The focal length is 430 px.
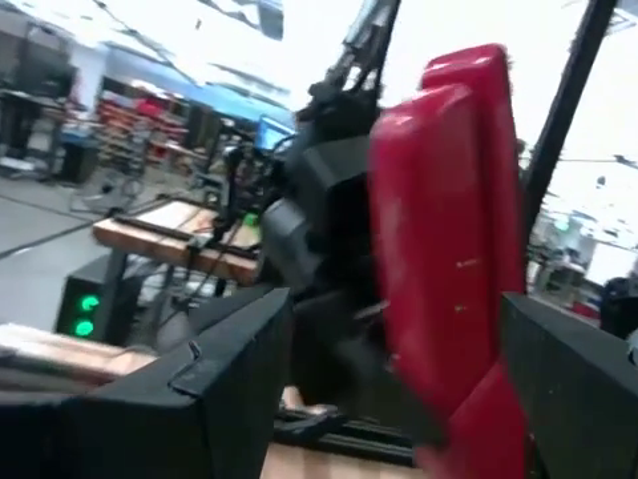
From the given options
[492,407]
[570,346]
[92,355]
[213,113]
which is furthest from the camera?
[213,113]

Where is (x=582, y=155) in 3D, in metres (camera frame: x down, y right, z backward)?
(-0.894, 2.783, -4.276)

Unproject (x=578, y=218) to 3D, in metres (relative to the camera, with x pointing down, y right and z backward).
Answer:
(-0.223, 2.788, -4.351)

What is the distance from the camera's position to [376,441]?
0.764 m

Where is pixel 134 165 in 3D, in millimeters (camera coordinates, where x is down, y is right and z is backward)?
(-831, -2059, -5071)

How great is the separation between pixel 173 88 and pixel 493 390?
552.8cm

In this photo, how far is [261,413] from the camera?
80 millimetres

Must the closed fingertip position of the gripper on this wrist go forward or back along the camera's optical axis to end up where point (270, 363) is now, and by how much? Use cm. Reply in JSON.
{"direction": "back", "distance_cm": 2.4}

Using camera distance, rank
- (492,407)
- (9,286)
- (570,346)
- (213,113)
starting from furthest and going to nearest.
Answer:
(213,113)
(9,286)
(492,407)
(570,346)

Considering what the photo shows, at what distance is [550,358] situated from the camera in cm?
7.9

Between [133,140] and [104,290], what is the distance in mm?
3518

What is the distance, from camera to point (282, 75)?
496.6 cm

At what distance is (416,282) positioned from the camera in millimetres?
147

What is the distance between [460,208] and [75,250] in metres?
4.217

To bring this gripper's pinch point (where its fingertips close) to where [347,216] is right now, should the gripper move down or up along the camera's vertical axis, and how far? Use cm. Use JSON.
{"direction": "up", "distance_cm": 3.2}

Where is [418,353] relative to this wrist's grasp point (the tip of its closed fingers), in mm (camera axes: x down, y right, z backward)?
(22, 16, -50)

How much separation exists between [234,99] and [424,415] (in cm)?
525.5

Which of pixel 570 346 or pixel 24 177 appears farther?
pixel 24 177

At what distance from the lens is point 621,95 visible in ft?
12.792

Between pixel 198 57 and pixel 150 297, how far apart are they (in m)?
3.675

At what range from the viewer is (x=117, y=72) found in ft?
16.865

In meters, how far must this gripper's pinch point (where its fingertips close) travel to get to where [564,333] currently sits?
0.040

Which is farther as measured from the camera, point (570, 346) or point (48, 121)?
point (48, 121)

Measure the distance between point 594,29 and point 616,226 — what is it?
458.5cm

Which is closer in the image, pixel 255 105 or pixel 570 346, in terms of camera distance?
pixel 570 346

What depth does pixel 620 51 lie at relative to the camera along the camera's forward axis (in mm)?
3755

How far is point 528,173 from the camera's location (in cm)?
65.5
